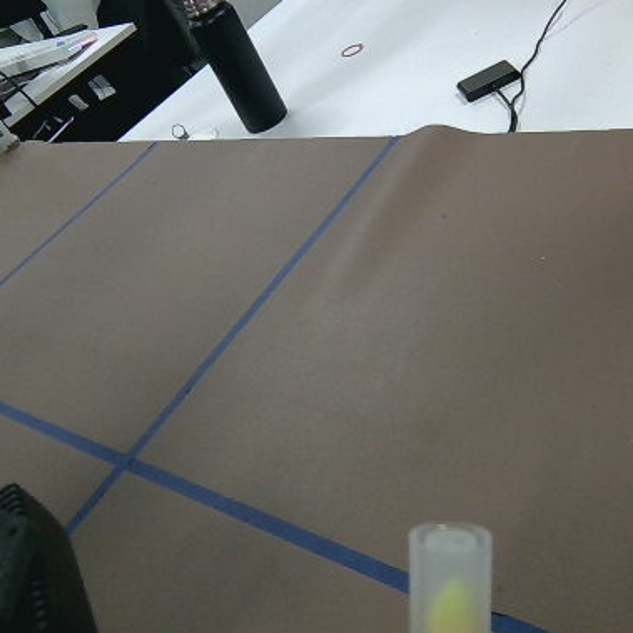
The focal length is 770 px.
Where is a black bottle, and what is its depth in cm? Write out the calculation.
Position in the image: (219, 30)
Edges: (211, 63), (251, 42)
Size in pixels = sqrt((251 - 211)^2 + (63 - 42)^2) = 45 px
True size ≈ 6.5 cm
Distance = focal length * true size / size in pixels = 770 * 6.5 / 45 = 111.2 cm
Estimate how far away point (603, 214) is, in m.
0.56
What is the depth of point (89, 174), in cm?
102.4
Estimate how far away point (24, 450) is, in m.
0.62
